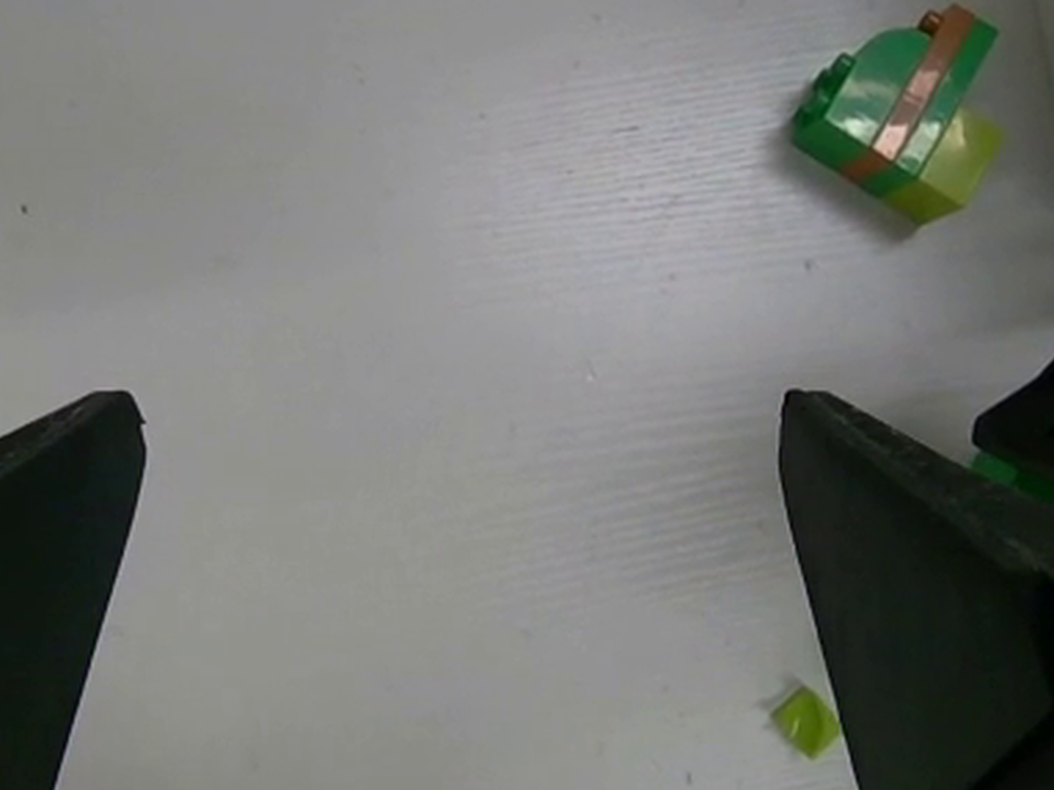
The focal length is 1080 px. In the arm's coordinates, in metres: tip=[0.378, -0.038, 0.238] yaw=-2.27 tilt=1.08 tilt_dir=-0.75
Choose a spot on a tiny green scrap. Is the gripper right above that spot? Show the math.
Tiny green scrap: pixel (807, 722)
Where the gripper would land: (429, 463)
Offset right in the picture: about 0.127 m
Offset up in the picture: about -0.088 m
Picture right, in the arm's axes = (cos(yaw), sin(yaw)) = (cos(-2.27), sin(-2.27)) = (-0.644, -0.765)
Picture up, in the arm's axes = (-sin(yaw), cos(yaw)) = (0.765, -0.644)
Move = offset right * picture right + offset up * picture up = 0.127 * (-0.644, -0.765) + (-0.088) * (0.765, -0.644) = (-0.149, -0.040) m
Goal = tip + move = (0.378, -0.038) + (-0.149, -0.040) = (0.229, -0.078) m
Distance to move = sqrt((-0.149)^2 + (-0.040)^2) = 0.154 m
Lined up (within 0.02 m)? 0.154 >= 0.02, so no
